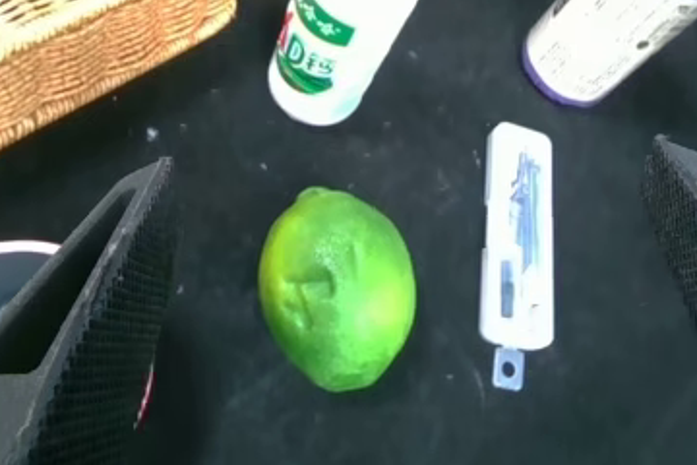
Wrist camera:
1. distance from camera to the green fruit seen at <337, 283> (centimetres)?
24.1
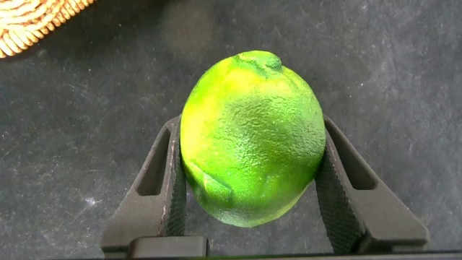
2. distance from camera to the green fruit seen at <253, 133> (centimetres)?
7.3
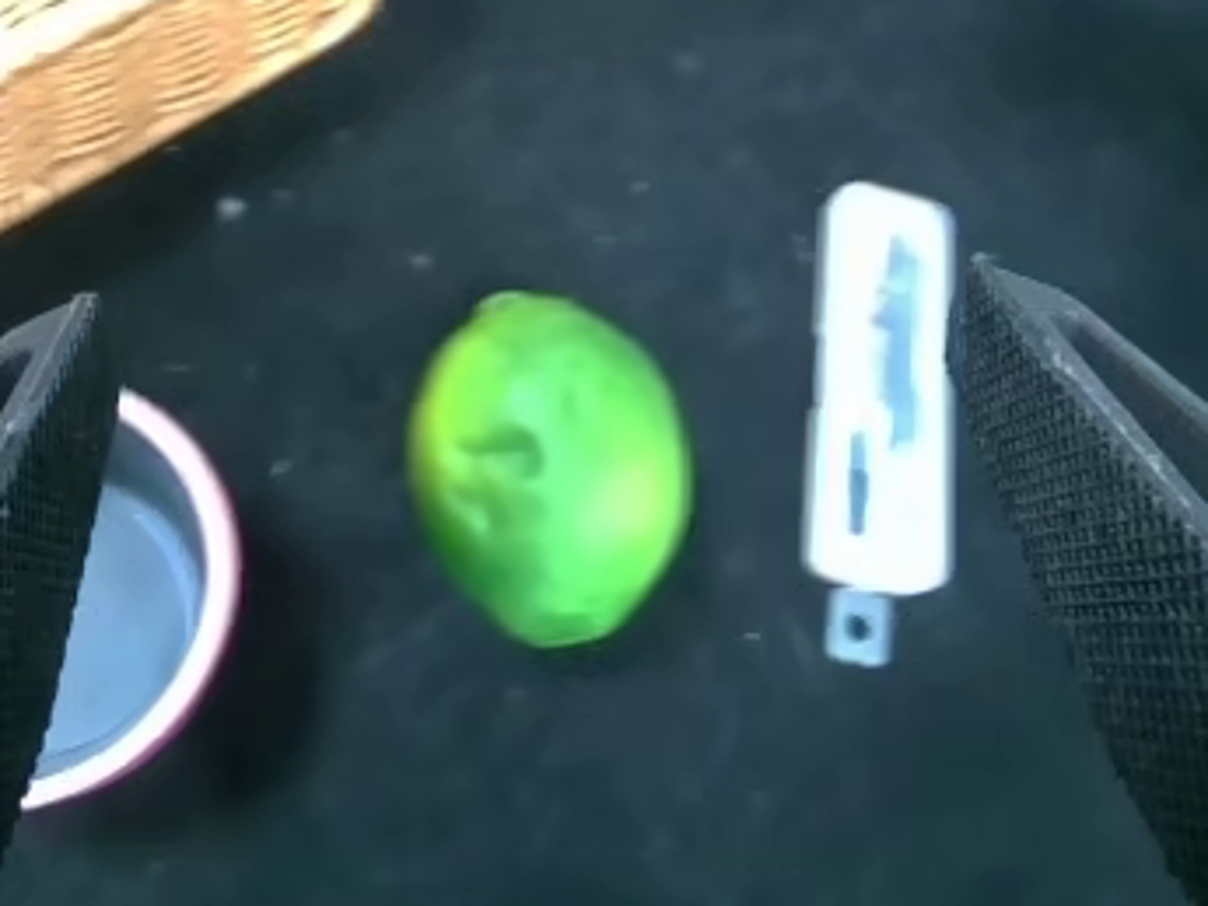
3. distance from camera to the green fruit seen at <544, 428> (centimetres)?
25.2
